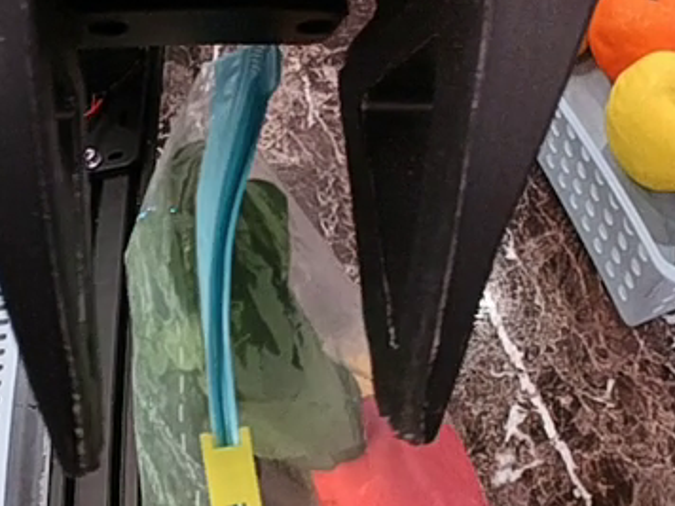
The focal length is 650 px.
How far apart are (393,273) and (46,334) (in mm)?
54

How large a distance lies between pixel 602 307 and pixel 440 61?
300 mm

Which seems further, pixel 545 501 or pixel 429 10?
pixel 545 501

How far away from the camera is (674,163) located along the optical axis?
0.320 metres

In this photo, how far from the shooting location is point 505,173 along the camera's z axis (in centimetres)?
8.1

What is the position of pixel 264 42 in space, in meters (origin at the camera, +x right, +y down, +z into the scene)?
(-0.013, -0.039, 0.117)

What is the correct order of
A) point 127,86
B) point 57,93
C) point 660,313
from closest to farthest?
point 57,93 → point 660,313 → point 127,86

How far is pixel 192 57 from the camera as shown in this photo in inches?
18.93

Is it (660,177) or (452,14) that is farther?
(660,177)

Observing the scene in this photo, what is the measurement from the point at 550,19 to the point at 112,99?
43.4cm

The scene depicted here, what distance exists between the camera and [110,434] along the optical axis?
342 mm

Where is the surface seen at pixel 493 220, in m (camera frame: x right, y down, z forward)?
(0.020, -0.004, 0.083)

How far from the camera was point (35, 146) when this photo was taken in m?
0.065

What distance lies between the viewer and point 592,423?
0.315 meters

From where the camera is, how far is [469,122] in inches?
3.05

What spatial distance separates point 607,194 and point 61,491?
13.06 inches

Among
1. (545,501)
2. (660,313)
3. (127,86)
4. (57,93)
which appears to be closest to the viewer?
(57,93)

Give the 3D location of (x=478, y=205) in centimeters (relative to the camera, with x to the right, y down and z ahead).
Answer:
(1.8, -0.6, 8.2)

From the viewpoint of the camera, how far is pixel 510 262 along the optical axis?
14.36 inches

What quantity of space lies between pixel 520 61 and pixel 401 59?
23mm

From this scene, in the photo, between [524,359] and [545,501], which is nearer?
[545,501]

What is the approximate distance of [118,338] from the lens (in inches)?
14.66

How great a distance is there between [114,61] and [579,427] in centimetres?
40.1
